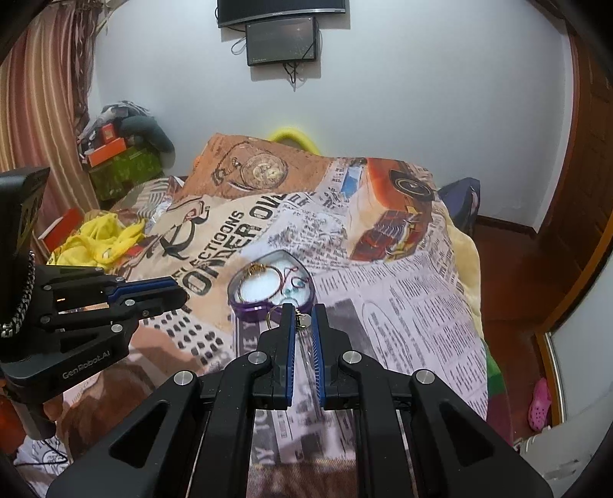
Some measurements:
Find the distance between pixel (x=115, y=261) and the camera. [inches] 18.2 in.
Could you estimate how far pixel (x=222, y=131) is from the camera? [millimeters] 1352 mm.
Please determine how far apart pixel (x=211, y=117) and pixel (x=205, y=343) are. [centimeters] 151.9 cm.
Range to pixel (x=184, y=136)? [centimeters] 139.9 cm.
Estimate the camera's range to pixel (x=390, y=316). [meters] 0.252 m.
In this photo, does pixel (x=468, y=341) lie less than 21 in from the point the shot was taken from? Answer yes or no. Yes.
